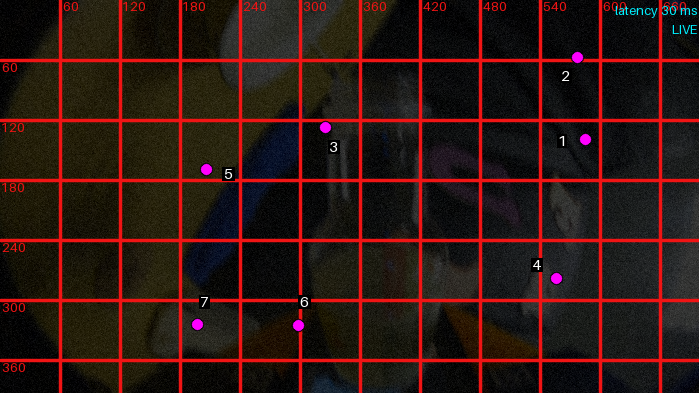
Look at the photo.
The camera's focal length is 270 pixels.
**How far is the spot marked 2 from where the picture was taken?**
Around 38.4 centimeters.

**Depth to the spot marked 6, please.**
I'd estimate 11.0 centimeters.

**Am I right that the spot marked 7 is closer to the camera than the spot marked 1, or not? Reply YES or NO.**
YES.

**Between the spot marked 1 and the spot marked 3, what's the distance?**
approx 108.9 centimeters

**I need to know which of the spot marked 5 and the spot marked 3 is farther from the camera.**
The spot marked 3.

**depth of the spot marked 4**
Roughly 73.2 centimeters from the viewpoint.

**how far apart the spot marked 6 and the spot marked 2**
Just about 85.7 centimeters.

